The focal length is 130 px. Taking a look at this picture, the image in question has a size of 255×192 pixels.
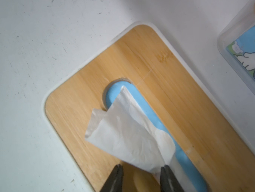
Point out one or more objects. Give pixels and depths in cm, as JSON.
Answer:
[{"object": "blue pack", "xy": [112, 94], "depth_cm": 11.2}, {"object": "tissue box", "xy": [153, 62], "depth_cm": 10.8}, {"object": "tissue paper", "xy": [130, 136], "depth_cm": 8.9}]

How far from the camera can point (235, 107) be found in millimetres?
163

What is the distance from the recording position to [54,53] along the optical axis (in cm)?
20.0

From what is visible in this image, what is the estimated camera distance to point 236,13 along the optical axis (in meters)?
0.182

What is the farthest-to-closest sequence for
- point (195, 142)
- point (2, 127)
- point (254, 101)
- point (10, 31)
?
point (10, 31) → point (2, 127) → point (254, 101) → point (195, 142)

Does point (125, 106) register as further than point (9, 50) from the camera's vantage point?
No

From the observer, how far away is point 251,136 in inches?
6.12

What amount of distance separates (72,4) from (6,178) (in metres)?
0.245

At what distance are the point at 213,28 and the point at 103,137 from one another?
0.699 feet

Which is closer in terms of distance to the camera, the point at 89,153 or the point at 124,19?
the point at 89,153

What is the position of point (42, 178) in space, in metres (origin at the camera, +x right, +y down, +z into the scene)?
(-0.110, 0.101, 0.175)

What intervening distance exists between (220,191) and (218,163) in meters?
0.019

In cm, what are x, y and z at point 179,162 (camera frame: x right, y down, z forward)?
(4.1, 4.9, 9.5)

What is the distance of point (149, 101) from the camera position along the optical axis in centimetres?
10.4

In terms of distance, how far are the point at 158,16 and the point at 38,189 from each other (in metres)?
0.280

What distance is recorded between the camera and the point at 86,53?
0.195 metres

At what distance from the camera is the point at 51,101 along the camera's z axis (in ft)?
0.363

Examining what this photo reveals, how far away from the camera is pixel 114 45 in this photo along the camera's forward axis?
0.113 metres
